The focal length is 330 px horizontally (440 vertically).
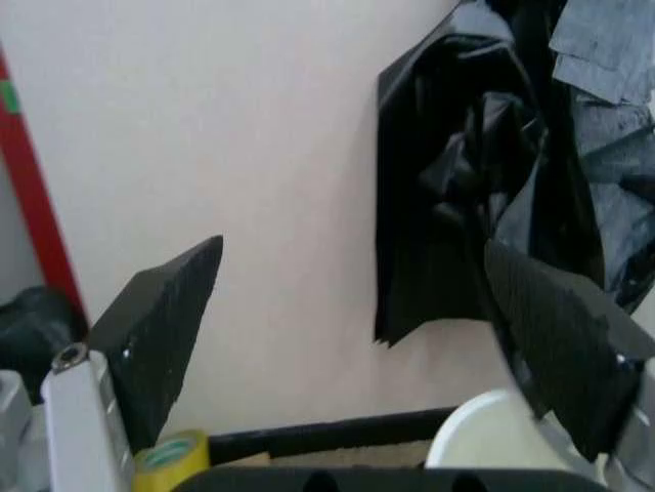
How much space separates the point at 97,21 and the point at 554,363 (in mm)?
513

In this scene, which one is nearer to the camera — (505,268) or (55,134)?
(505,268)

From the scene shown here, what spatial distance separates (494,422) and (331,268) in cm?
26.7

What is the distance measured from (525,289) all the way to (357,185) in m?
0.39

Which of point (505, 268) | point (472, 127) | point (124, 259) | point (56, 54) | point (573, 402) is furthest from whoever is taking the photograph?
point (124, 259)

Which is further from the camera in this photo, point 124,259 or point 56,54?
point 124,259

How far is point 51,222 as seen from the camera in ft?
1.94

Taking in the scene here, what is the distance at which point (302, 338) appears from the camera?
0.56 m

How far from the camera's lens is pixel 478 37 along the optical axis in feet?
1.03

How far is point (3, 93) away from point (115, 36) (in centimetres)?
29.4

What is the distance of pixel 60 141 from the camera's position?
435mm

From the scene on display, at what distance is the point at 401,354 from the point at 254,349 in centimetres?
25.4

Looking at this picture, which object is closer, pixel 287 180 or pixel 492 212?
pixel 492 212

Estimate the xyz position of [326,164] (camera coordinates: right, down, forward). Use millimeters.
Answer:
(-1, -90, 470)

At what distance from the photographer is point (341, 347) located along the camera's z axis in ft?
1.86

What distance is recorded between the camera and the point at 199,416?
0.59m

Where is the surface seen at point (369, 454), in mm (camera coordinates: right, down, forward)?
(79, 287, 620)

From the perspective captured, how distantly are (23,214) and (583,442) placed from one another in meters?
0.80

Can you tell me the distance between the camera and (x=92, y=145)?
439 mm

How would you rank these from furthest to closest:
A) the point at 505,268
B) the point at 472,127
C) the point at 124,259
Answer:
the point at 124,259 > the point at 472,127 > the point at 505,268

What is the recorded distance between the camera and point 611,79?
0.33 meters

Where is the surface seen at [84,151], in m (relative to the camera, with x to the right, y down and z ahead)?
(-0.328, -0.100, 0.440)

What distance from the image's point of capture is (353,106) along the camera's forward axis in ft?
1.47
